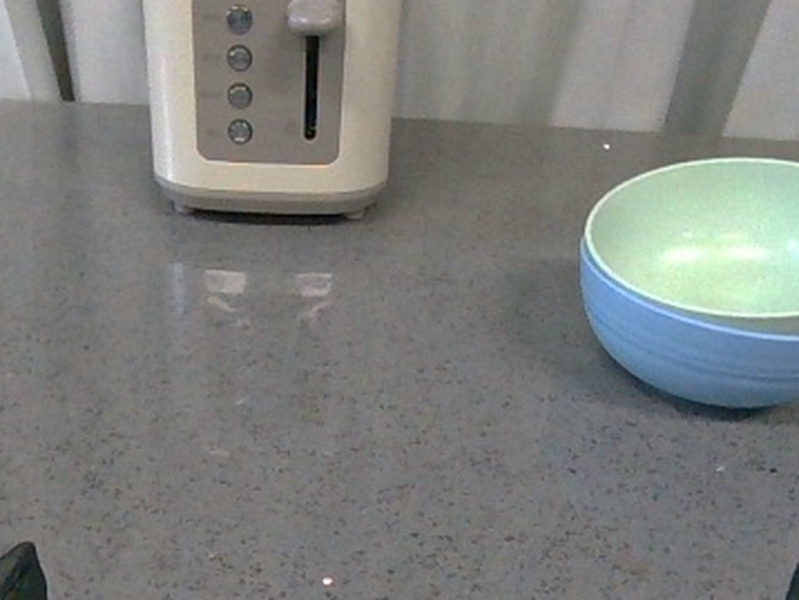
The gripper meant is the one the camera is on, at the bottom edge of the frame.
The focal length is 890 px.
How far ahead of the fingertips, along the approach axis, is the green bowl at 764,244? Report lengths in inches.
14.0 inches
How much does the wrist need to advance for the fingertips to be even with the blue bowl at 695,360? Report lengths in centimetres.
25.5 centimetres
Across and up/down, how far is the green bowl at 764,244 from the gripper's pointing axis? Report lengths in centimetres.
Right by 21.8 centimetres, then down by 9.4 centimetres
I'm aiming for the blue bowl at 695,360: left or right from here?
Right
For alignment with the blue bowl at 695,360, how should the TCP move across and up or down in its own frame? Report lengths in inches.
Right by 5.8 inches, then down by 4.3 inches
